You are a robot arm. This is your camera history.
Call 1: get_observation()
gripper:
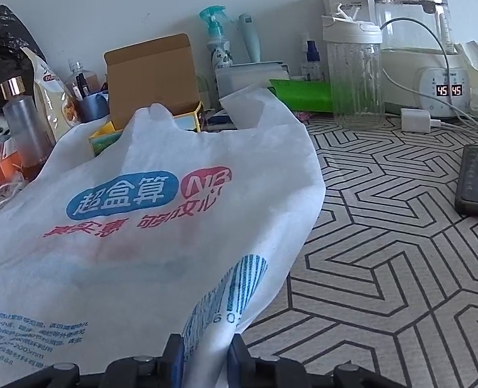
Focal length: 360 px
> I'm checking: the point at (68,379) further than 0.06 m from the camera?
Yes.
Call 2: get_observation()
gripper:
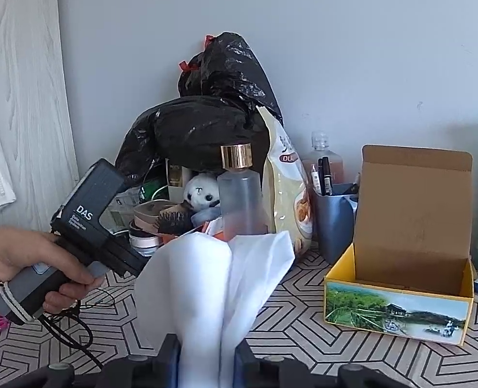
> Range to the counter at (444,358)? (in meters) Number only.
0.281
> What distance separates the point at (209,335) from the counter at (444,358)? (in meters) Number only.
0.292
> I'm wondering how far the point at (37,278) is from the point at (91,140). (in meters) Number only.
0.881
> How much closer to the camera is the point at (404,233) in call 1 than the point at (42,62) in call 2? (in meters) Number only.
0.758
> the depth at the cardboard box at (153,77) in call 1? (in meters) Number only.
0.592
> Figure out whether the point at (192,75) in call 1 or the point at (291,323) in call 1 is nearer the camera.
point at (291,323) in call 1
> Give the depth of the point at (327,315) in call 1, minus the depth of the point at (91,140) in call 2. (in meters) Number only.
-0.881
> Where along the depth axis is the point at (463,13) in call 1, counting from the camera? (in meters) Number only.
0.572
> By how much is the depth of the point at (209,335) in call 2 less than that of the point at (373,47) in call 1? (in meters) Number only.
0.332
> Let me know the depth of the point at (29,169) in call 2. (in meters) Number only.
0.997
